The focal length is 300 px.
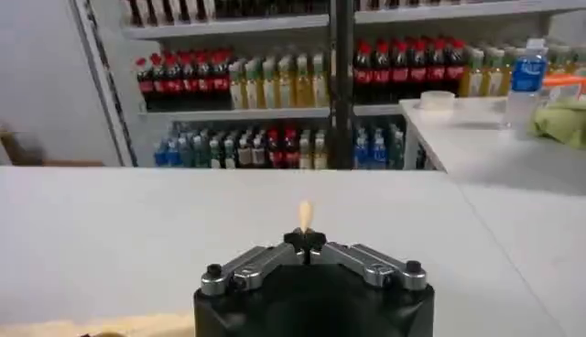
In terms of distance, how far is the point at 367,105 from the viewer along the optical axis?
121.7cm

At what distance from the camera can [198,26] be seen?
3.999ft

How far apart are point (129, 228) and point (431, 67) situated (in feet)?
3.904

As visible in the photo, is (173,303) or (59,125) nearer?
(173,303)

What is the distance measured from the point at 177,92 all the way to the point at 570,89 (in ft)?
4.553

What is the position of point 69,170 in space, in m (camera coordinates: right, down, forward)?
(-0.512, -0.008, 0.675)

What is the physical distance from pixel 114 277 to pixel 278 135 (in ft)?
3.568

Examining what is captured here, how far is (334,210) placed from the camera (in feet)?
1.542

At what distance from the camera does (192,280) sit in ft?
1.157

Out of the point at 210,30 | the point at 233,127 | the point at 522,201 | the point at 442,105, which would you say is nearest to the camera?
the point at 522,201

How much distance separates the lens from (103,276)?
36.5 cm

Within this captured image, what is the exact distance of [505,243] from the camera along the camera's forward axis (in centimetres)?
38.2

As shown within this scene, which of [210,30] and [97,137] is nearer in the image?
[210,30]

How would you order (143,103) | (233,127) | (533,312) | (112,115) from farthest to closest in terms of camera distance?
(112,115) > (233,127) > (143,103) > (533,312)

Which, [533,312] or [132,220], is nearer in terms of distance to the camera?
[533,312]

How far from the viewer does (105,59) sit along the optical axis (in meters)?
1.229

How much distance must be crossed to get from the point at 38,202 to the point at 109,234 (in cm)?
22.4

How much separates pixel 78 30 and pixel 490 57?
2278mm

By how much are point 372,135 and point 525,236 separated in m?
1.051

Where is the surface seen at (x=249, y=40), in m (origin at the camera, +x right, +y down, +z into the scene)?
(-0.235, -0.664, 1.506)

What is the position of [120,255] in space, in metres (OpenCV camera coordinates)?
(-0.234, 0.107, 0.400)

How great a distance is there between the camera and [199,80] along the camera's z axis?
1315 mm

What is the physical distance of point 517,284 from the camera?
32.1 centimetres
